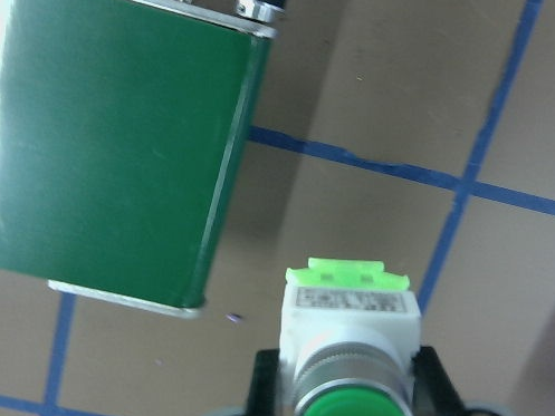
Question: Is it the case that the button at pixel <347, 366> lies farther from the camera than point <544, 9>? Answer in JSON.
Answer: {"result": false}

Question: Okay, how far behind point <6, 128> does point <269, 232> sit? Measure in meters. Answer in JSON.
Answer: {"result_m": 0.093}

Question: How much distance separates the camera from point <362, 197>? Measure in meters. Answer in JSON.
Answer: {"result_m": 0.343}

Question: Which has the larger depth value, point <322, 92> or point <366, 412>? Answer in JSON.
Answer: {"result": "point <322, 92>"}

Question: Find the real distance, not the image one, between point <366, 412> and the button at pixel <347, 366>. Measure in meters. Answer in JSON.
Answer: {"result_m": 0.013}

